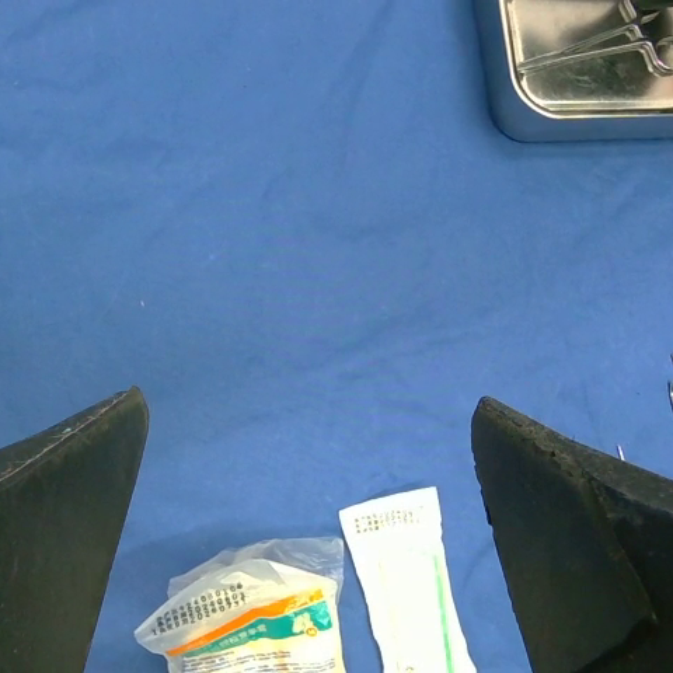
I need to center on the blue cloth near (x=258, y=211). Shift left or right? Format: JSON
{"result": "left"}
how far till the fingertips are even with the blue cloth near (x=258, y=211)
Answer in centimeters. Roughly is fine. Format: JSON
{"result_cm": 20}
